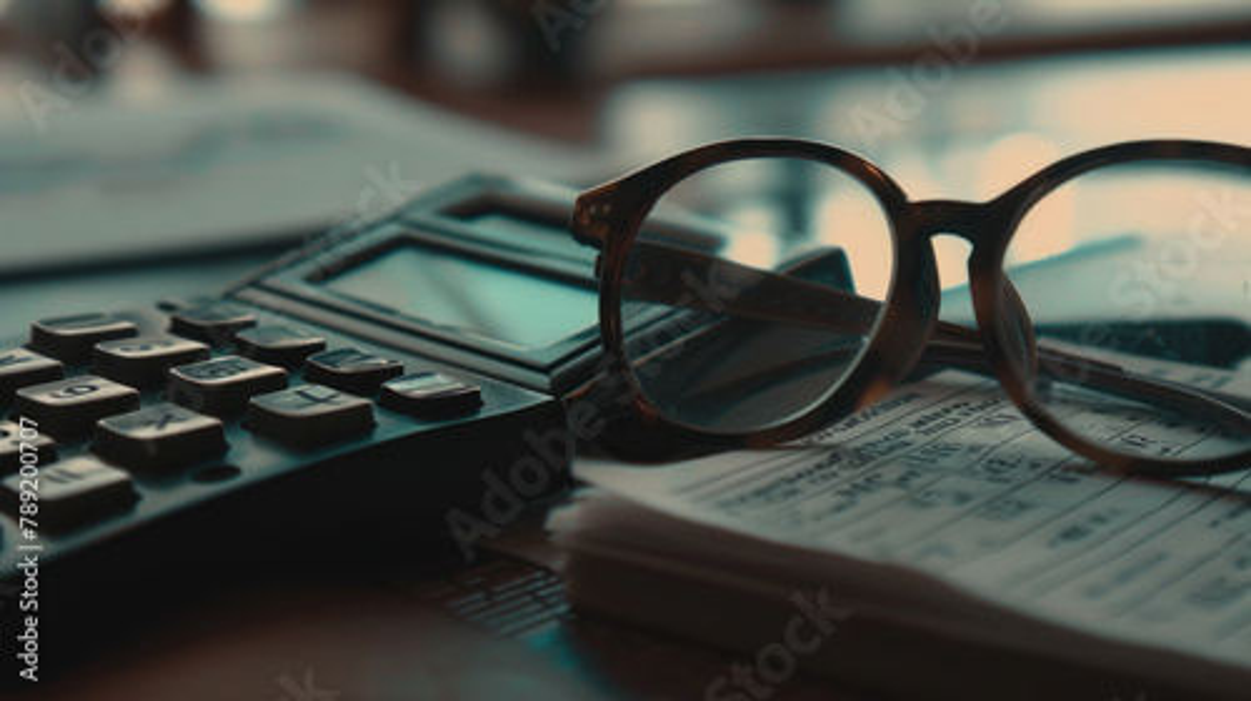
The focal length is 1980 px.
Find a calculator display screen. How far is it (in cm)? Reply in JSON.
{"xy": [469, 296], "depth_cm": 35.6}
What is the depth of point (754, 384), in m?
0.324
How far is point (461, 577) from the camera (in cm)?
29.5
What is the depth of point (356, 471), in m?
0.293
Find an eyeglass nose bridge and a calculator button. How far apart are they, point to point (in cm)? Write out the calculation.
Eyeglass nose bridge: at (952, 219), depth: about 31.9 cm
Calculator button: at (158, 436), depth: about 28.4 cm
Difference across the image: about 12.4 cm
Depth difference = 31.9 - 28.4 = 3.5 cm
Distance = sqrt(difference across the image^2 + depth difference^2) = sqrt(12.4^2 + 3.5^2) = 12.9 cm
